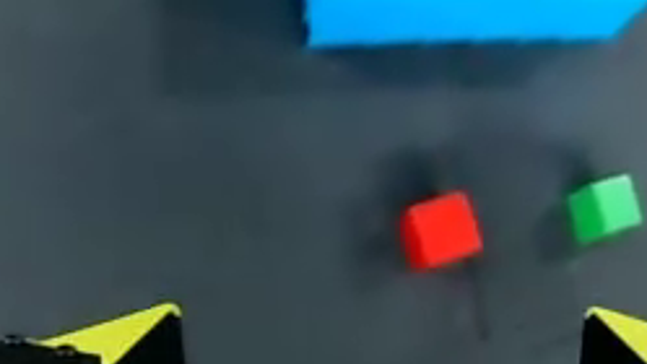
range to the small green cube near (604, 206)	0.294 metres
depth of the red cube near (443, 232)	0.268 metres
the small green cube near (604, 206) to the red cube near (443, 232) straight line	0.101 metres
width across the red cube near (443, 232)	0.038 metres
